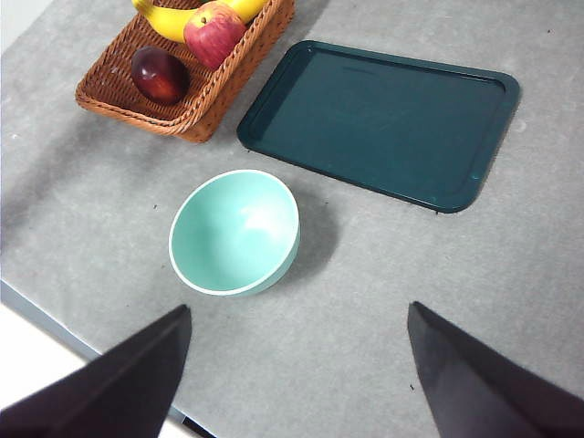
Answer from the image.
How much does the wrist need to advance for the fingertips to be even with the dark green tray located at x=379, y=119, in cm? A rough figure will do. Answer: roughly 34 centimetres
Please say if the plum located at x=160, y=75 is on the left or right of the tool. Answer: left
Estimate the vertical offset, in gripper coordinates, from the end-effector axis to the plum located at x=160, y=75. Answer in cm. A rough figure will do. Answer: 5 centimetres up
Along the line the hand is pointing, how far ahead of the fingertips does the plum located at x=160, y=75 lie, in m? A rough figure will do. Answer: roughly 0.41 metres
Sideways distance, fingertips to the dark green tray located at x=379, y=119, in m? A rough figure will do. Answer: 0.08 metres to the right
